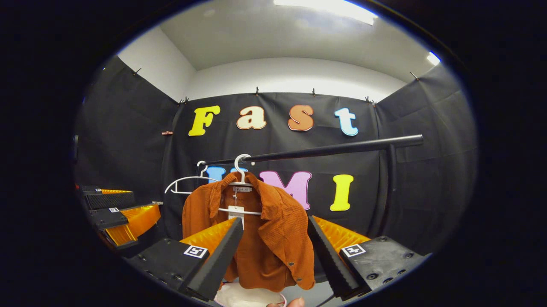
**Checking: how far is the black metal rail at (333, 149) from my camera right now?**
approximately 23.2 centimeters

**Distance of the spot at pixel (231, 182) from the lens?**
approximately 38.5 centimeters

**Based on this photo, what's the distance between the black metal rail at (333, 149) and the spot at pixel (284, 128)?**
approximately 84.6 centimeters

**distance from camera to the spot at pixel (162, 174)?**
approximately 88.9 centimeters

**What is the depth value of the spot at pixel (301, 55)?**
approximately 165.9 centimeters

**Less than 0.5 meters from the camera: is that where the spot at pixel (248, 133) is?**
no

